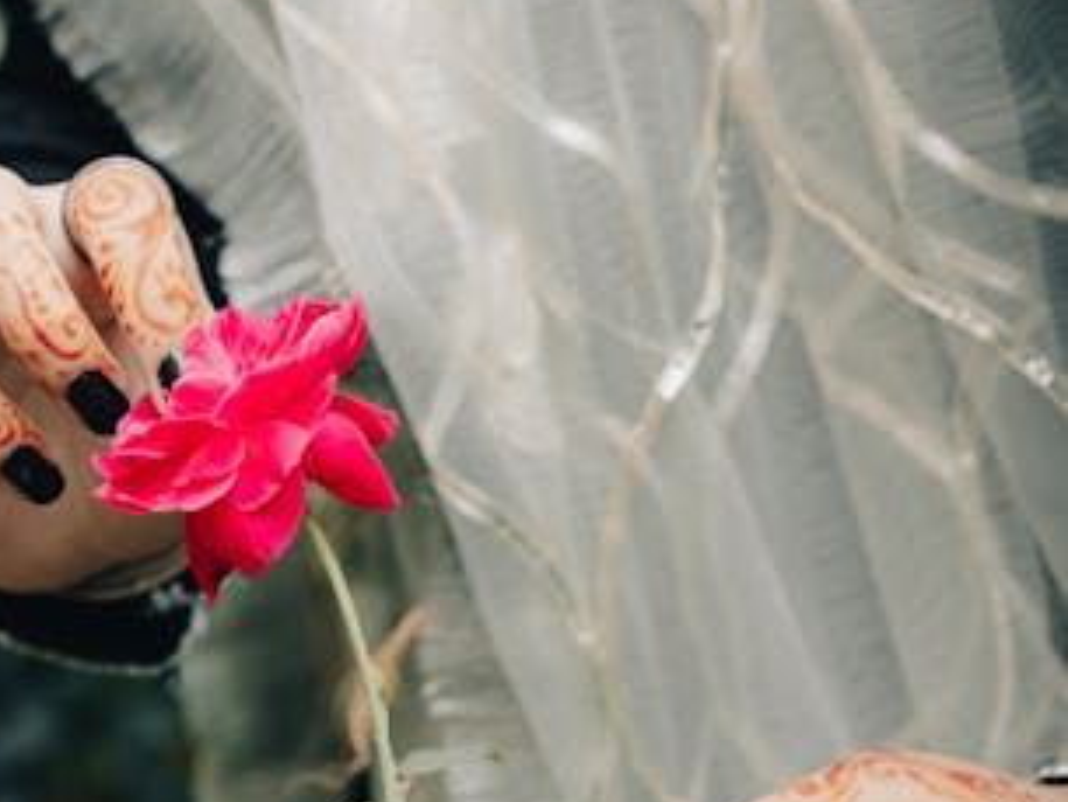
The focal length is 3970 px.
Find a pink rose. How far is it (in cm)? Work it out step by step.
Pixel: (253, 436)
Edge pixels: (138, 509), (365, 334)
Apparent size = √((365 - 138)² + (509 - 334)²) = 287 px
Real size ≈ 4.8 cm
Depth = focal length · real size / apparent size = 3970 · 4.8 / 287 = 66.4 cm
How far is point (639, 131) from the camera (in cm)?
81.6
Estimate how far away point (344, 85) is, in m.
0.826
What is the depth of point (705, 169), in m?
0.808
